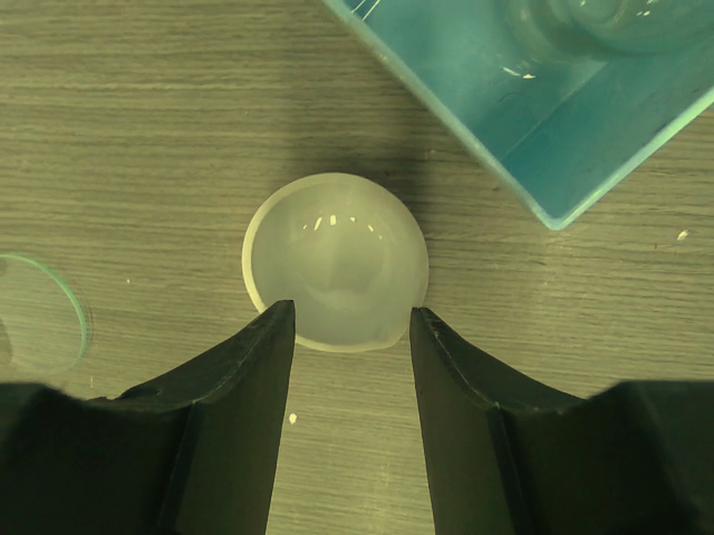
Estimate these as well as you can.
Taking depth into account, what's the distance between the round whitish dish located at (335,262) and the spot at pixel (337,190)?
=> 2.8 cm
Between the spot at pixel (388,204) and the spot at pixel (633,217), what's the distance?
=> 8.7 cm
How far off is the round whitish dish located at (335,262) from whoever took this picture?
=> 16.3 cm
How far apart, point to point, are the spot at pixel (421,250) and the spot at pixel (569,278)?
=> 5.9 cm
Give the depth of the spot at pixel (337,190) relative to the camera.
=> 15.0 cm
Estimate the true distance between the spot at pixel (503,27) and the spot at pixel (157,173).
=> 13.7 cm
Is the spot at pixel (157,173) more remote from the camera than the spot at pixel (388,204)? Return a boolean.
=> true
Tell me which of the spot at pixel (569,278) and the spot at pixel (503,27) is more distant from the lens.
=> the spot at pixel (569,278)
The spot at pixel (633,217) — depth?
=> 15.3 cm
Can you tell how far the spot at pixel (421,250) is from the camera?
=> 15.2 cm
